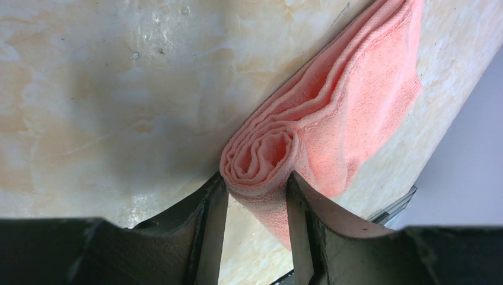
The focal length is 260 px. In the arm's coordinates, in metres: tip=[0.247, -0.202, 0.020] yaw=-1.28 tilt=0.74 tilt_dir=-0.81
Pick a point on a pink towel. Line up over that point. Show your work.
Pink towel: pixel (320, 127)
Where the gripper would land: (255, 175)
Error right in the picture ≈ 0.038 m
Error up in the picture ≈ 0.025 m
Picture right, in the arm's axes = (cos(yaw), sin(yaw)) = (cos(-1.28), sin(-1.28)) = (0.287, -0.958)
Picture up, in the arm's axes = (-sin(yaw), cos(yaw)) = (0.958, 0.287)
Move = error right * picture right + error up * picture up = 0.038 * (0.287, -0.958) + 0.025 * (0.958, 0.287) = (0.035, -0.029) m
Target = tip + move = (0.247, -0.202) + (0.035, -0.029) = (0.282, -0.231) m
Distance to move = sqrt(0.035^2 + (-0.029)^2) = 0.045 m
Lined up already (within 0.02 m)? 0.045 >= 0.02, so no
